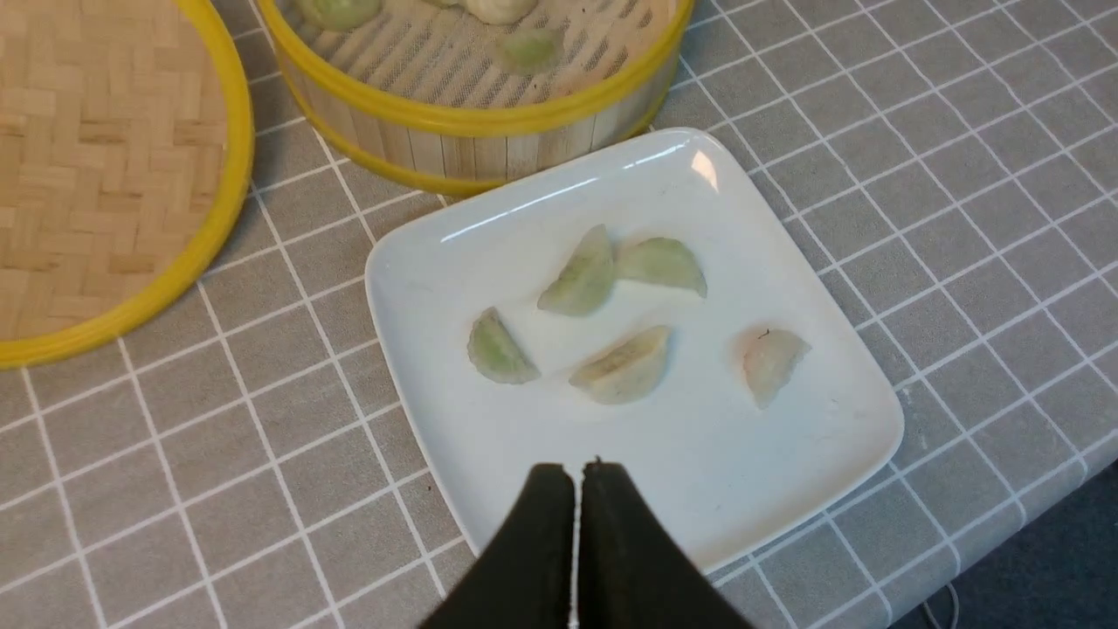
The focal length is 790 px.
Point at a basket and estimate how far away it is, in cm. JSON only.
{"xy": [448, 127], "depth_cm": 41.3}
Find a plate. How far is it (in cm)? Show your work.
Location: (739, 468)
Opposite edges: (538, 175), (726, 563)
Apparent size = sqrt((726 - 538)**2 + (563 - 175)**2) = 431 px
Physical size ~ 23.6 cm
Depth = focal length * physical size / apparent size = 790 * 23.6 / 431 = 43.3 cm
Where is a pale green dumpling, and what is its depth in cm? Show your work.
Location: (576, 293)
Opposite edges: (562, 313), (611, 245)
Apparent size = sqrt((611 - 562)**2 + (313 - 245)**2) = 84 px
Physical size ~ 4.6 cm
Depth = focal length * physical size / apparent size = 790 * 4.6 / 84 = 43.3 cm
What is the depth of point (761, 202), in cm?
45.9
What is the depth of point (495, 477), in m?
0.400
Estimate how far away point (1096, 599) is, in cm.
116.2
